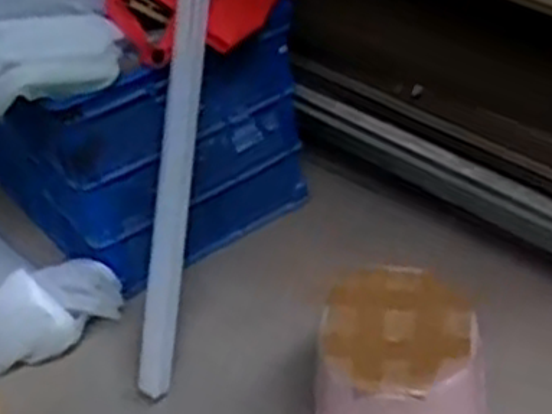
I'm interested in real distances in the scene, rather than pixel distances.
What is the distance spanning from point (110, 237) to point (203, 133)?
275 mm

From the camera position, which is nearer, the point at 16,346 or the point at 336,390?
the point at 336,390

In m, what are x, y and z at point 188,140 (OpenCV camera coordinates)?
(-0.169, -0.127, 1.905)

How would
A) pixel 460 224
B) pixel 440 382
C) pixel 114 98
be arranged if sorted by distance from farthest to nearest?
pixel 460 224 > pixel 114 98 > pixel 440 382

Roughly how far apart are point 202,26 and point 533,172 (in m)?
0.71

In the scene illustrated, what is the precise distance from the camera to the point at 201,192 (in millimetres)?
1982

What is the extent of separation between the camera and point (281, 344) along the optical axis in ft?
6.10

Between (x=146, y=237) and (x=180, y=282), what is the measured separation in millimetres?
112

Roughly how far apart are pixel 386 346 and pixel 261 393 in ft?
1.16

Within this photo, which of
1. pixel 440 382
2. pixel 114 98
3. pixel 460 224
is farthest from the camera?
pixel 460 224

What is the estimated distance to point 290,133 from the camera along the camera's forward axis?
211.7cm

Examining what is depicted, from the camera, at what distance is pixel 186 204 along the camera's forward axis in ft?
6.31

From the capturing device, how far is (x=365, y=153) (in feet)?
7.18

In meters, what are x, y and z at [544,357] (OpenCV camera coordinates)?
(0.587, 0.328, 2.132)

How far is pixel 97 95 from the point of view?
5.770 ft

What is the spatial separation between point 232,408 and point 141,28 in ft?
2.36

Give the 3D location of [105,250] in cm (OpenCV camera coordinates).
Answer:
(-33.5, 8.5, 195.5)

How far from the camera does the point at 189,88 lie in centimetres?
185.0

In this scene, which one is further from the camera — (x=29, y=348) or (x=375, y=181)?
(x=375, y=181)

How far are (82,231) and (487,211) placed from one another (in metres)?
0.82

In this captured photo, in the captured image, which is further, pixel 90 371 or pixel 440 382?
pixel 90 371

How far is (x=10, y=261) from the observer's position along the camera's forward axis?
2.09 m

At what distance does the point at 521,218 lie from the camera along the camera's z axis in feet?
6.38
